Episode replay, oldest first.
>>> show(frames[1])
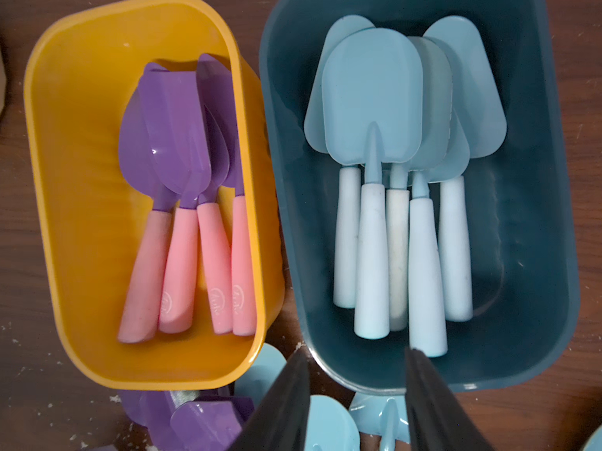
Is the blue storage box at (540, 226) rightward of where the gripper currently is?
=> yes
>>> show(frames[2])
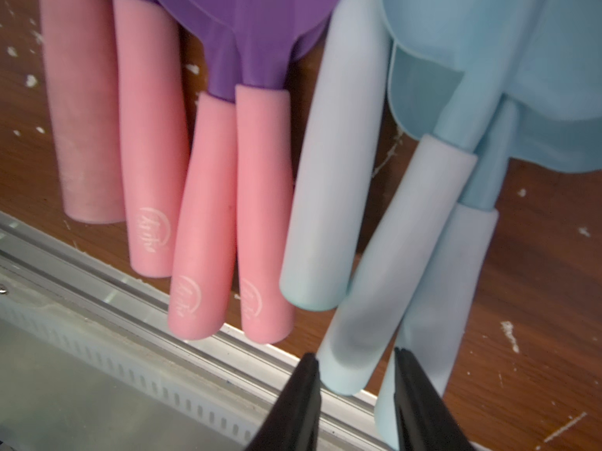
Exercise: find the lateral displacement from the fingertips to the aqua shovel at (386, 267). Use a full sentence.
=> Laterally, the aqua shovel at (386, 267) lies away from the gripper tips by 15 mm to the right.
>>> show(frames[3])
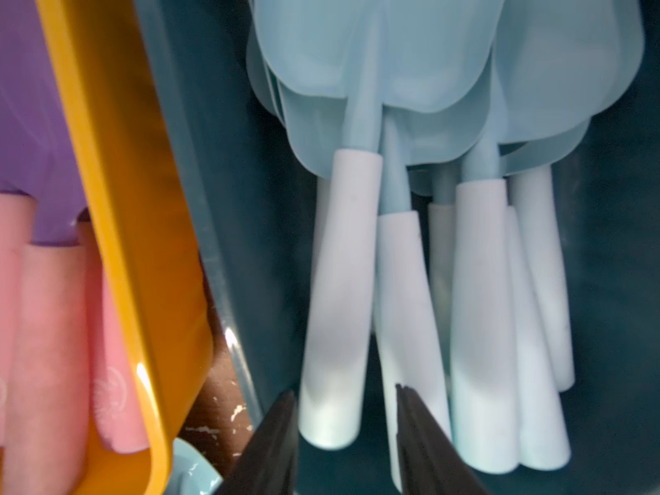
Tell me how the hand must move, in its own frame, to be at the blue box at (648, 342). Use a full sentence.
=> To land the fingertips on the blue box at (648, 342), translate the gripper 136 mm to the right, 1 mm up and 28 mm forward.
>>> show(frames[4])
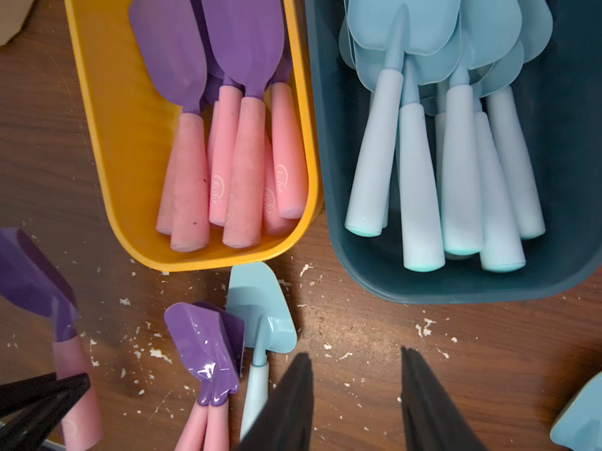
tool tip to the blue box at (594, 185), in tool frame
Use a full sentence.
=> Seen from the gripper's frame, the fingertips reach the blue box at (594, 185) by moving 151 mm to the right, 34 mm up and 87 mm forward.
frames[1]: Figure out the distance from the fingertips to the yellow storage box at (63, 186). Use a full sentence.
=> The straight-line distance between the gripper tips and the yellow storage box at (63, 186) is 259 mm.
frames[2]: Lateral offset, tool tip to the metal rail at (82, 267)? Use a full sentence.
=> Compared with the fingertips, the metal rail at (82, 267) sits off to the side by 188 mm to the left.
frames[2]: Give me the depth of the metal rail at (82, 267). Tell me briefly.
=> The metal rail at (82, 267) sits 190 mm from the camera.
